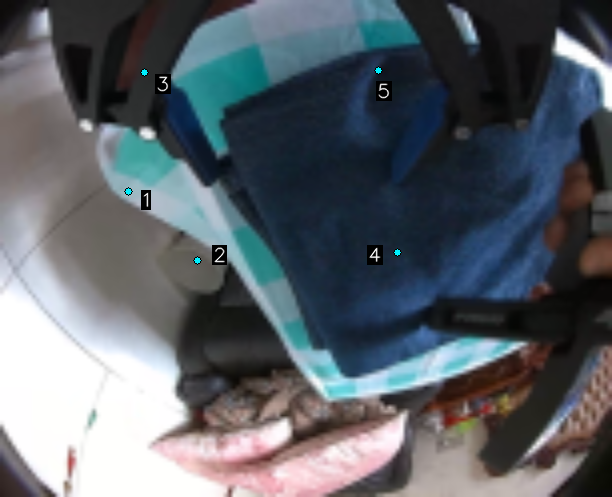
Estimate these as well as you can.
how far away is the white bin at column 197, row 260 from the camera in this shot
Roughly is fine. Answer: 34 inches
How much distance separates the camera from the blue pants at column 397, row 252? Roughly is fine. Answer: 5 inches
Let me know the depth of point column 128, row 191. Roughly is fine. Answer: 8 inches
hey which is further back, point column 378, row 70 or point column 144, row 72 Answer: point column 378, row 70
